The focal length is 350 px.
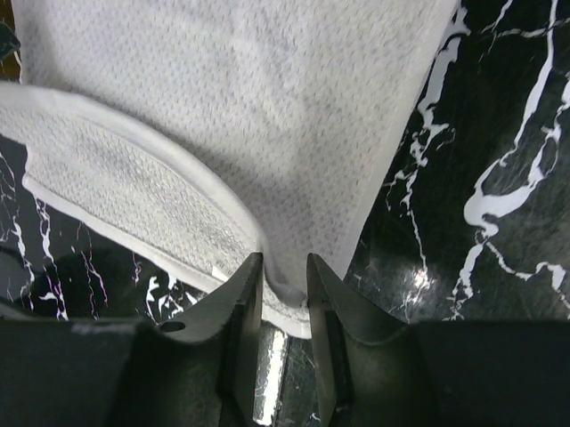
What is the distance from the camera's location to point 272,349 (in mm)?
212

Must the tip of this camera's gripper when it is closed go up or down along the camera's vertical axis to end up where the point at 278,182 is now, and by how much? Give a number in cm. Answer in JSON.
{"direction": "up", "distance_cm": 3.6}

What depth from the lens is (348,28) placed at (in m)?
0.140

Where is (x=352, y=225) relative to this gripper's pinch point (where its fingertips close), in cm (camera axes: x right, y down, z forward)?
(3.2, -1.6, 1.6)

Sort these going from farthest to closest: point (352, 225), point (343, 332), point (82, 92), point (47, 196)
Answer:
point (47, 196) → point (82, 92) → point (352, 225) → point (343, 332)

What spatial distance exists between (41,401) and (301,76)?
0.484 ft

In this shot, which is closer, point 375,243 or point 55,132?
point 375,243

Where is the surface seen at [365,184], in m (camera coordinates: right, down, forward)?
(0.035, -0.015, 0.157)

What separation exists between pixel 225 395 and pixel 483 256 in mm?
129

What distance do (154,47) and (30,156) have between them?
0.437 feet

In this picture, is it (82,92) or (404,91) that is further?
(82,92)

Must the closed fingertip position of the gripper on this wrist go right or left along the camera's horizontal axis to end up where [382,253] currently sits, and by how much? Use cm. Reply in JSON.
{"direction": "right", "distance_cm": 4.7}

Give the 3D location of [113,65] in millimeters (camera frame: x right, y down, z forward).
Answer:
(-95, -83, 187)

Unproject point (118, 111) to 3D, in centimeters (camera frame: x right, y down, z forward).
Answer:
(-9.3, -5.8, 19.1)

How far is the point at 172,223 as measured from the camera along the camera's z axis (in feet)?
0.677

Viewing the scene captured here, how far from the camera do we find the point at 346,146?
155mm

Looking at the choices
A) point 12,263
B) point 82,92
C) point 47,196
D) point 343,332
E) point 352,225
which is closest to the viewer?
point 343,332

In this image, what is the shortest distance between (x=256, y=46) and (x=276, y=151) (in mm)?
47

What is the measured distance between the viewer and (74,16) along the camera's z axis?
18.8cm

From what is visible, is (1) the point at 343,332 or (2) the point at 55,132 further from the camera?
(2) the point at 55,132

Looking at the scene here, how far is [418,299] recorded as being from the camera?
0.168 metres

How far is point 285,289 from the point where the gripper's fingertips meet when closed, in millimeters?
39

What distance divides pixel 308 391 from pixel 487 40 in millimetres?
201

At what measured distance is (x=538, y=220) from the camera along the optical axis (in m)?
0.139

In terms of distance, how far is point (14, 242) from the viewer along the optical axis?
28.9 cm

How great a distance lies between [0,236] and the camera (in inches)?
11.59

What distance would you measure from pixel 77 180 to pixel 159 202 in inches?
2.79
